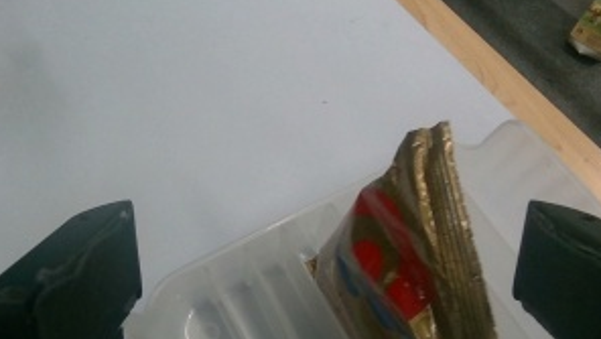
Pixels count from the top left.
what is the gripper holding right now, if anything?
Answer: nothing, it's empty
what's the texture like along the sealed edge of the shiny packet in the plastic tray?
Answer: the sealed edge is crimped with fine ridges running along it.
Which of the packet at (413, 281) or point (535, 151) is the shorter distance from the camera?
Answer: The packet at (413, 281).
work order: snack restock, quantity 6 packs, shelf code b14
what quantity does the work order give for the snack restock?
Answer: the work order gives a quantity of 6 packs.
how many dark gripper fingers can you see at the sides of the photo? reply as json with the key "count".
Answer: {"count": 2}
